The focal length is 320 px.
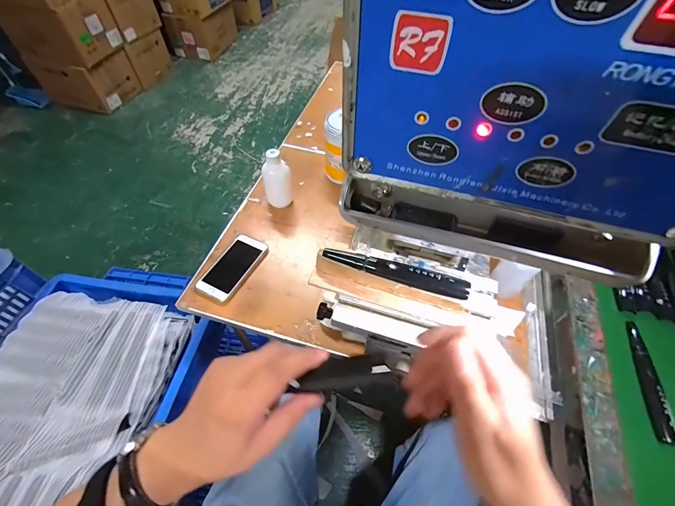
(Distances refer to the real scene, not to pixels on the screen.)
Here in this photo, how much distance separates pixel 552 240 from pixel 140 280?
3.275ft

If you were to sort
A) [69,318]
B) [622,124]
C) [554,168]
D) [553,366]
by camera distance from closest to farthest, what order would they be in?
[622,124], [554,168], [553,366], [69,318]

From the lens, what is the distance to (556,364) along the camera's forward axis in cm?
55.8

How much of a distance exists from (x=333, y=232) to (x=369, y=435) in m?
0.756

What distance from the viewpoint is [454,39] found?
0.111 meters

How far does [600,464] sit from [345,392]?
32.04 inches

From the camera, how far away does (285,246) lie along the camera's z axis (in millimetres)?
733

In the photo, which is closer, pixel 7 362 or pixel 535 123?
pixel 535 123

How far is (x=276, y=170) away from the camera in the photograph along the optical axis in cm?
72.1

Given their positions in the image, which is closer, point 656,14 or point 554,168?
point 656,14

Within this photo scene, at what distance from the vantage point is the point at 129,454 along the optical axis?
29.0 cm

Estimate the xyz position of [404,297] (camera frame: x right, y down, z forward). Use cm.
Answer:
(8.3, 5.5, 39.9)

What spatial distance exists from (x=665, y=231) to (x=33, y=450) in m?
0.826

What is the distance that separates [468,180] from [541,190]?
0.033m

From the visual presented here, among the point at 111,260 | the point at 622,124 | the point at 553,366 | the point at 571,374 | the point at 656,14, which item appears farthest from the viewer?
the point at 111,260

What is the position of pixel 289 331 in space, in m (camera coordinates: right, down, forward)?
(-0.091, 0.148, 0.607)

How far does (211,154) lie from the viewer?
2.022 m

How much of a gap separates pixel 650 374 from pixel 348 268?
487mm

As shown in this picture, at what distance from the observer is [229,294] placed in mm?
642

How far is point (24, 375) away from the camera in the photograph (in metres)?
0.605

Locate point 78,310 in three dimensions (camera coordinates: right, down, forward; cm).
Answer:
(-54.2, 12.0, 67.5)

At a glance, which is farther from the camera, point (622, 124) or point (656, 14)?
point (622, 124)

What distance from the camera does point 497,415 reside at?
8.79 inches
